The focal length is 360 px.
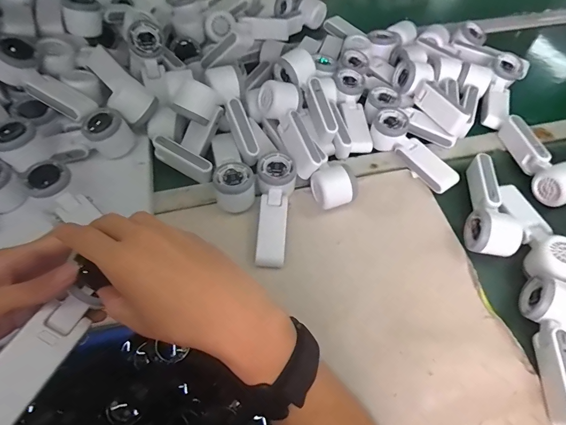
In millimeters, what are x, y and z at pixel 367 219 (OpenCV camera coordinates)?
(128, 10, 538)

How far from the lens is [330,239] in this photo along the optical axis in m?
0.52

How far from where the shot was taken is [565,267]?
0.45m

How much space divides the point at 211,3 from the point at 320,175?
50.9cm

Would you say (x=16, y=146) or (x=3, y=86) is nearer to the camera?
(x=16, y=146)

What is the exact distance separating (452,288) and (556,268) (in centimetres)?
12.4

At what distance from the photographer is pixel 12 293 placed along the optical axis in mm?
262

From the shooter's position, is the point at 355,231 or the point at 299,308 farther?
the point at 355,231

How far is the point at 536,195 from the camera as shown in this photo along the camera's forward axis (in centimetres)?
55.6

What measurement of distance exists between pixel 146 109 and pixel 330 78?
33.1cm

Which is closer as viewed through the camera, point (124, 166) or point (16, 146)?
point (16, 146)

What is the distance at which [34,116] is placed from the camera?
53.9 cm

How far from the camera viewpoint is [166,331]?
0.773ft

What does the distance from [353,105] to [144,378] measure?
0.54 m

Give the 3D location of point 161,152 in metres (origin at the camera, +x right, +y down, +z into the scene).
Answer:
(-0.196, -0.096, 0.574)

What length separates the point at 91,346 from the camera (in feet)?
1.33

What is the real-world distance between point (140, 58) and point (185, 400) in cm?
54.0

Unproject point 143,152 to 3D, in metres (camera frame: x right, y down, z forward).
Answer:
(-0.215, -0.093, 0.550)

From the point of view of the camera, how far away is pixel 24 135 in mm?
460

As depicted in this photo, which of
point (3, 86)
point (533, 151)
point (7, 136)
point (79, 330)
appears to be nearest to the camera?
point (79, 330)

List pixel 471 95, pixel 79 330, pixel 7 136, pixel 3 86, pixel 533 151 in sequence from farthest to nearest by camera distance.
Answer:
pixel 471 95, pixel 533 151, pixel 3 86, pixel 7 136, pixel 79 330

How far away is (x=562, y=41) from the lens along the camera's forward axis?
1656mm

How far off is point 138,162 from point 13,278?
11.95 inches
